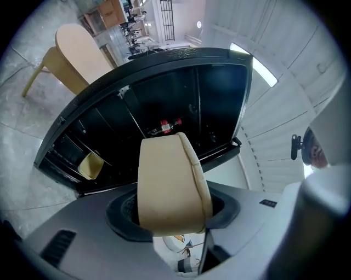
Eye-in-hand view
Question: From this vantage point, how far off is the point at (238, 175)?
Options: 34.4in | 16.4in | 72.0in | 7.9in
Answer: 72.0in

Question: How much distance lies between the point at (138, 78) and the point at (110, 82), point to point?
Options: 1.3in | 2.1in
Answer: 2.1in

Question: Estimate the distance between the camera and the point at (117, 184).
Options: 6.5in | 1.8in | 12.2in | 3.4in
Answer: 12.2in

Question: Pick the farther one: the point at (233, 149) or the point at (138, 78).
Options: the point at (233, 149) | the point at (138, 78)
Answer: the point at (233, 149)

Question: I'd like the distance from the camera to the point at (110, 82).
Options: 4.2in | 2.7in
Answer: 4.2in

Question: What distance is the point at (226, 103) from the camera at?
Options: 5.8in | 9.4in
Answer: 9.4in

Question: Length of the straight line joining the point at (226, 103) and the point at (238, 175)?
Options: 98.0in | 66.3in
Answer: 98.0in

